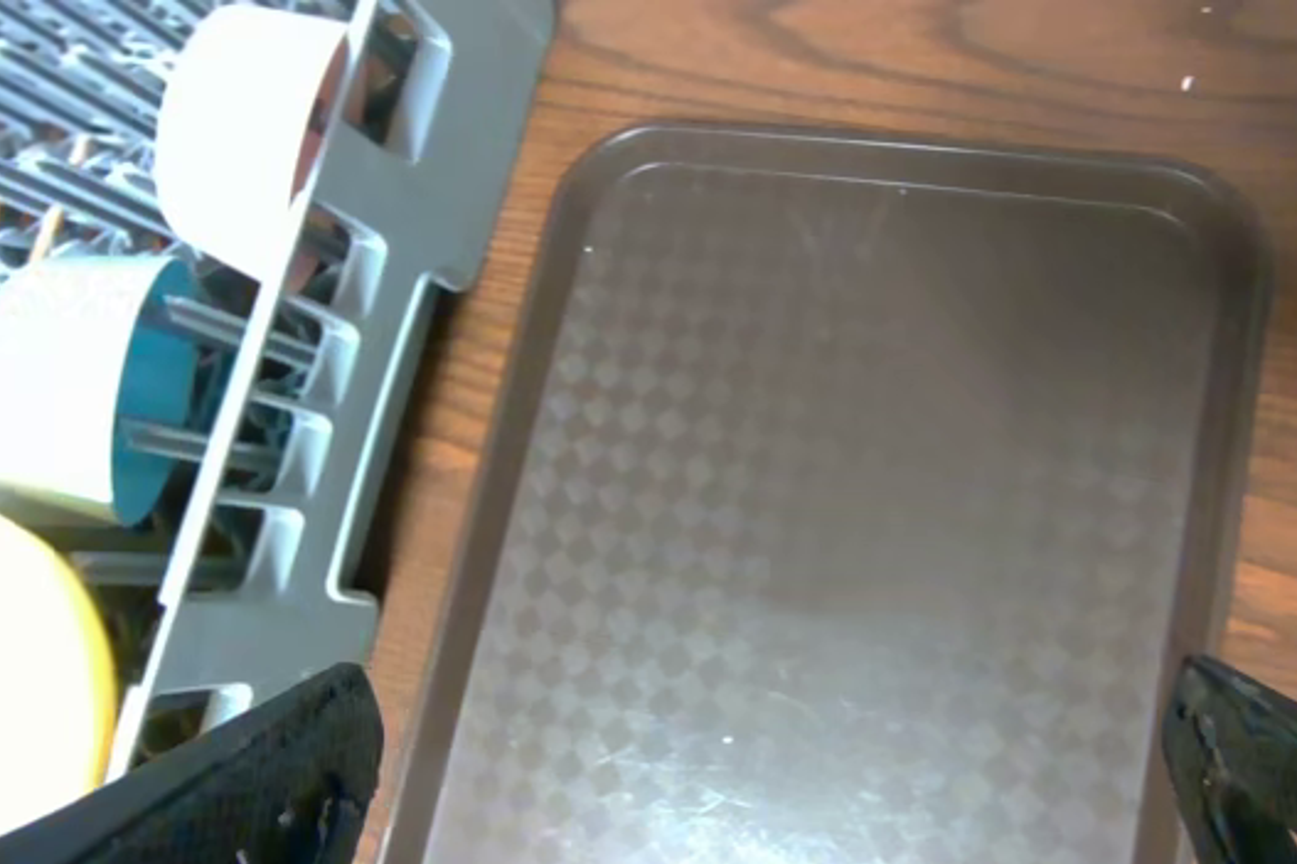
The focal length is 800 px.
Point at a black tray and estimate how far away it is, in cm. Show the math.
Position in the image: (847, 564)
Edges: (477, 496), (1230, 558)
Apparent span = √((1230 - 477)² + (558 - 496)²) = 756 px
Real span ≈ 31.0 cm
Distance from the camera = focal length · real span / apparent span = 800 · 31.0 / 756 = 32.8 cm
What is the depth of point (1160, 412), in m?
0.304
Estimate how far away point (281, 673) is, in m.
0.325
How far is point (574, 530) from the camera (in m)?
0.355
